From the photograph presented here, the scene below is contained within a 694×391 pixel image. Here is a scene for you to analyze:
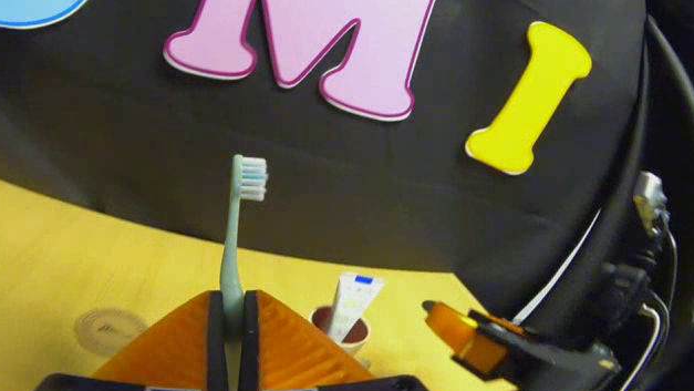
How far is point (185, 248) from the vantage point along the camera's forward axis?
55.5 cm

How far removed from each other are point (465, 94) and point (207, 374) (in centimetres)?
57.6

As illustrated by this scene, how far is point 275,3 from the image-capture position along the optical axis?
377 mm

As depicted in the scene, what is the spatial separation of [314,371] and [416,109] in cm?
50.0

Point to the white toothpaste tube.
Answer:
(356, 299)

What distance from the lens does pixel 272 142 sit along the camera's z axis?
0.49 meters

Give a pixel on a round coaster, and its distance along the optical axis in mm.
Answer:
[109, 329], 327 mm

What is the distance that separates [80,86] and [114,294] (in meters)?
0.33

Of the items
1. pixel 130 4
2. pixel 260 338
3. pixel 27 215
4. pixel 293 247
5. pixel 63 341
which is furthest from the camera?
pixel 293 247

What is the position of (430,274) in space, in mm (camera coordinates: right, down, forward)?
(201, 207, 798)

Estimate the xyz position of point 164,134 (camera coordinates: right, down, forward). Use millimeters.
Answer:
(-254, -94, 441)

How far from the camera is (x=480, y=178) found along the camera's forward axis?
0.66 meters

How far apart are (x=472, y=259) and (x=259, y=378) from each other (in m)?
0.81

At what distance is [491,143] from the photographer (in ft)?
2.01

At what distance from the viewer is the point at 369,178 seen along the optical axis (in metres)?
0.58

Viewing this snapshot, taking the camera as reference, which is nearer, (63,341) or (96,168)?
(63,341)

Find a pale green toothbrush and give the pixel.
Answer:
[232,254]

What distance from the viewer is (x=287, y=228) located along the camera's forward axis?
0.61 metres

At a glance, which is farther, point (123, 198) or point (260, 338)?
point (123, 198)

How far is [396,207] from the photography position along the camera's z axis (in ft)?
2.08
